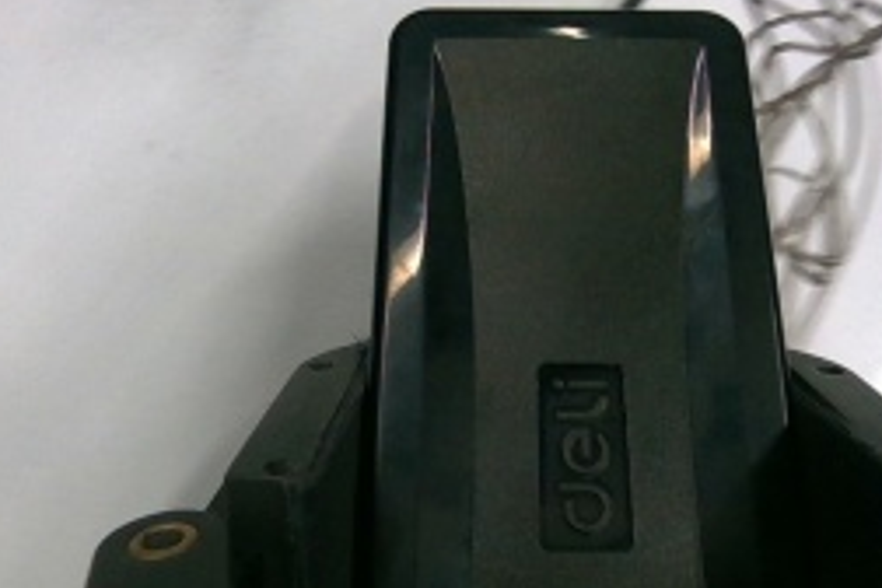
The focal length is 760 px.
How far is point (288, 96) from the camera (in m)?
0.159
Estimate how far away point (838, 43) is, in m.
0.163
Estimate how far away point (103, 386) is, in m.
0.139
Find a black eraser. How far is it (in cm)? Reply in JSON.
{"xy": [572, 393], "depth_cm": 7.7}
